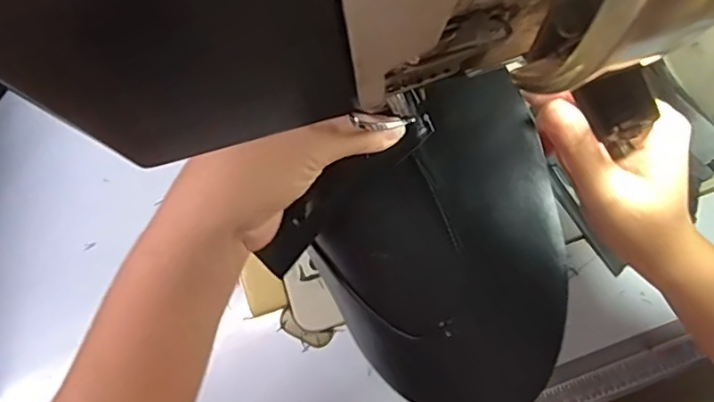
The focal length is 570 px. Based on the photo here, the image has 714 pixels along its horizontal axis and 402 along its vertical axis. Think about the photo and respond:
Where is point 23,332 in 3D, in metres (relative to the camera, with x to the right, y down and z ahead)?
(-0.286, 0.112, 0.531)

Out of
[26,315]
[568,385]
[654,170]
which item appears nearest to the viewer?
[654,170]

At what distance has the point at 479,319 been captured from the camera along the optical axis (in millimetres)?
273

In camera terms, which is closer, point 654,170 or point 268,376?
point 654,170

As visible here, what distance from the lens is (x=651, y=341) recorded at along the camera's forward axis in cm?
42.1

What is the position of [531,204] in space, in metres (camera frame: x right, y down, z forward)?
(0.085, 0.002, 0.272)

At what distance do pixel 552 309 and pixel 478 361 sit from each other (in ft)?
0.14

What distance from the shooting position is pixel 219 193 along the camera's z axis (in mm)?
248

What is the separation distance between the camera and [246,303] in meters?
0.46

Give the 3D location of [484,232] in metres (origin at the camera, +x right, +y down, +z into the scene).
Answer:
(0.064, 0.015, 0.281)

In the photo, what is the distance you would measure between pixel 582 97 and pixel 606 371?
0.25 m

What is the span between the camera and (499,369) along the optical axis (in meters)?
0.27

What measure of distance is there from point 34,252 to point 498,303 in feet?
1.45

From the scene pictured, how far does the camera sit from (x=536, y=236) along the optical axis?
0.886ft

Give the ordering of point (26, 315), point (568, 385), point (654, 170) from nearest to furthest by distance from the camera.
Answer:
point (654, 170) < point (568, 385) < point (26, 315)

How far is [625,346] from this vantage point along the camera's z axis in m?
0.42

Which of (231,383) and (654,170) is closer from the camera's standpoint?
(654,170)

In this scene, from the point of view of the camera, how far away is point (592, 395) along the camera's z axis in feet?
1.38

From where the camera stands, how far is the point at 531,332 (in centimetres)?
26.4

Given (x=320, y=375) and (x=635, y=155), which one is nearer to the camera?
(x=635, y=155)

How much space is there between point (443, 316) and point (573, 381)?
19.9cm

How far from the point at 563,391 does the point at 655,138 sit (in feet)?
0.78
